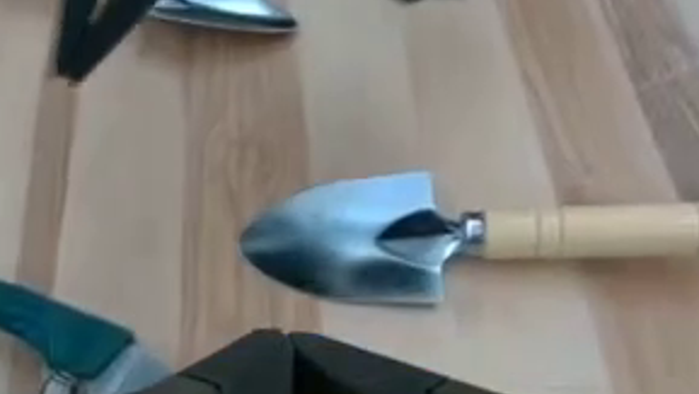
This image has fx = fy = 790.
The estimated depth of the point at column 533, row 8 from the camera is 359 millimeters.
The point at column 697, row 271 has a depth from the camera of 284 millimeters.
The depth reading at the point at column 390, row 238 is 275 millimeters.
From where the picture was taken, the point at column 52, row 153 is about 287 millimeters away.
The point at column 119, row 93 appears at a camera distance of 309 millimeters.
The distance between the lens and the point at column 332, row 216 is 280 millimeters.
